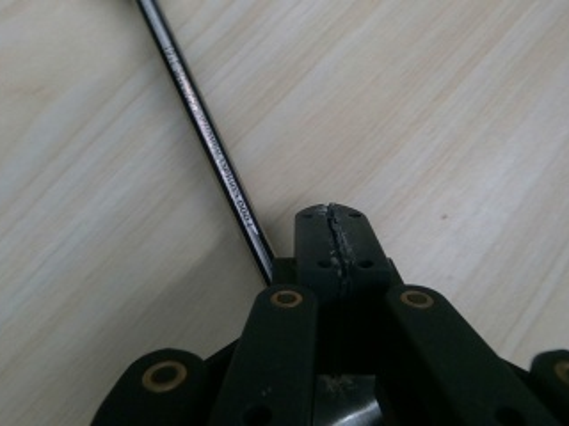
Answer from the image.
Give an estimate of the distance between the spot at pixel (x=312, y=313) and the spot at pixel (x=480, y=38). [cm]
The distance from the spot at pixel (x=312, y=313) to the spot at pixel (x=480, y=38) is 12.5 cm.
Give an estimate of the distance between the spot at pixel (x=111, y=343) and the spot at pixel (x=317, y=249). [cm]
The distance from the spot at pixel (x=111, y=343) to the spot at pixel (x=317, y=249) is 6.7 cm.
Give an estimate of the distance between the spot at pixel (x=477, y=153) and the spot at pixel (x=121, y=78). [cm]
The distance from the spot at pixel (x=477, y=153) to the spot at pixel (x=121, y=78) is 11.8 cm.
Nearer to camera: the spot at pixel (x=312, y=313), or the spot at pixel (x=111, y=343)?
Comparing how far the spot at pixel (x=312, y=313) and the spot at pixel (x=111, y=343) are from the camera, the nearer is the spot at pixel (x=312, y=313).
